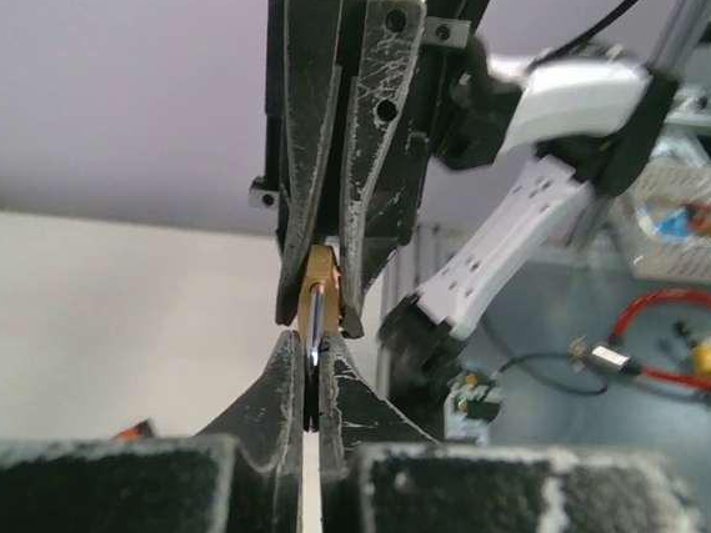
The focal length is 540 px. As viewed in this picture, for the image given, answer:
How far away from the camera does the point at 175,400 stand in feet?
2.087

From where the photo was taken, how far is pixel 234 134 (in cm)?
78.9

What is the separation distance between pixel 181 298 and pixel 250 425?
27.74 inches

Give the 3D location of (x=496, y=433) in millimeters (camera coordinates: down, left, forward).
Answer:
(197, -164, 636)

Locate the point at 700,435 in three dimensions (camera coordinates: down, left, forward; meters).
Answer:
(0.200, -0.407, 0.656)

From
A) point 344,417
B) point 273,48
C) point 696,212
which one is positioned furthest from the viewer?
point 696,212

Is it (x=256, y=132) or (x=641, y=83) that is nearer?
(x=641, y=83)

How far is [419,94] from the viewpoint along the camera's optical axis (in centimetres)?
21.6

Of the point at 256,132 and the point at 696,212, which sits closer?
the point at 256,132

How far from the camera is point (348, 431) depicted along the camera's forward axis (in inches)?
3.13

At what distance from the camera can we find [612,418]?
662mm

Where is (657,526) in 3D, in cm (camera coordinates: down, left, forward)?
(1.5, -1.8, 3.2)

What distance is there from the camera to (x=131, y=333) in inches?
27.47

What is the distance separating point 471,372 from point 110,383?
17.75 inches

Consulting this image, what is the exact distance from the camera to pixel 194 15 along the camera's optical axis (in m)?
0.669

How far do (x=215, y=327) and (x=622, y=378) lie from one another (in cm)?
53.4

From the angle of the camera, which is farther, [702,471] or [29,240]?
[29,240]

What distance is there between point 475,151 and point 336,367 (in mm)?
252

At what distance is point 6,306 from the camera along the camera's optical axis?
0.717 m

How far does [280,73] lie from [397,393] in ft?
1.592

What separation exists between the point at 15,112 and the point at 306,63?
791 mm

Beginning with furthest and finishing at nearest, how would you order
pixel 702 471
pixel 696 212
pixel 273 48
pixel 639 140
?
1. pixel 696 212
2. pixel 702 471
3. pixel 639 140
4. pixel 273 48

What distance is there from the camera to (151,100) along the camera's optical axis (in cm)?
75.7
